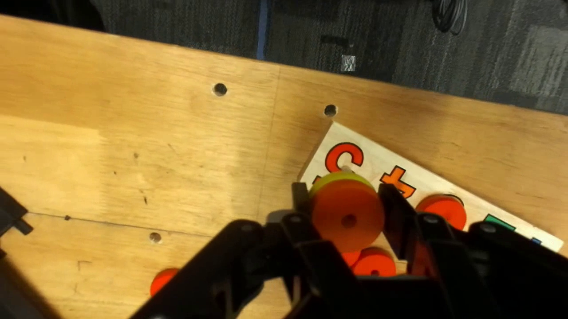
For the log: distance between point (417, 26) and point (148, 22), in cm? I get 84.0 centimeters.
From where this photo was taken, how far away is point (148, 22), in cm? The camera is 100.9 centimeters from point (148, 22).
In this picture, how far from the camera is point (103, 175), in cm? 24.8 centimeters, roughly.
